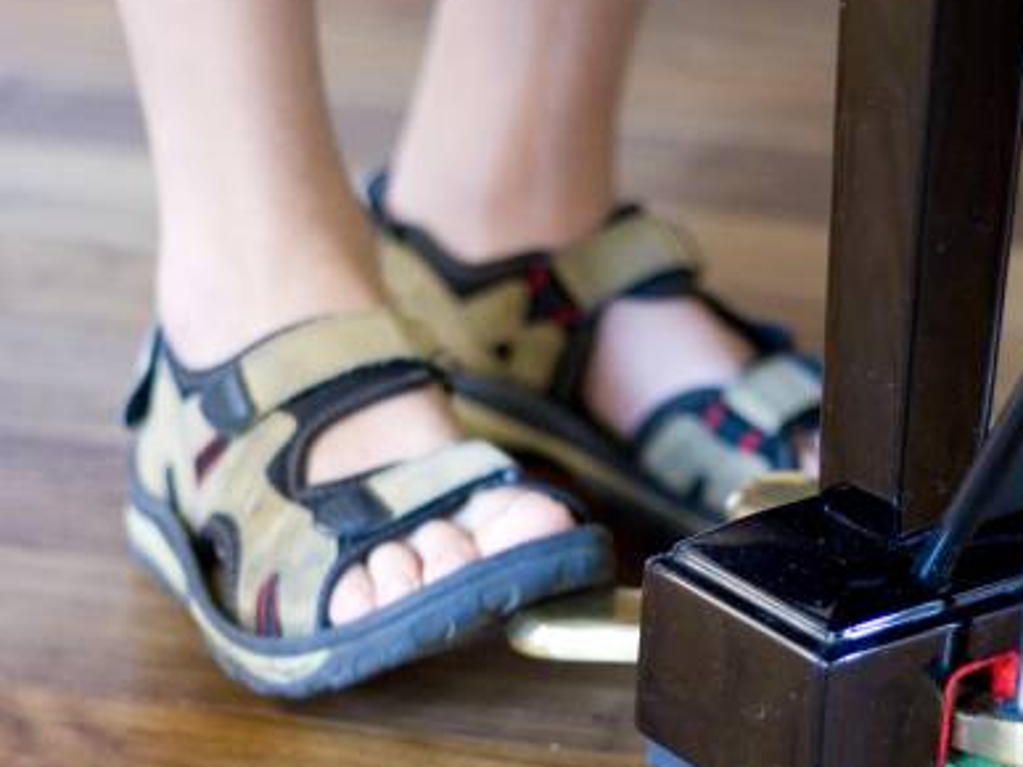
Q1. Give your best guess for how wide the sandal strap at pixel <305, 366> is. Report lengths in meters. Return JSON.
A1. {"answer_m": 0.02}

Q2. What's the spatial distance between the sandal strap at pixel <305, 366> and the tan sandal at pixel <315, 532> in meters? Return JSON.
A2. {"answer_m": 0.06}

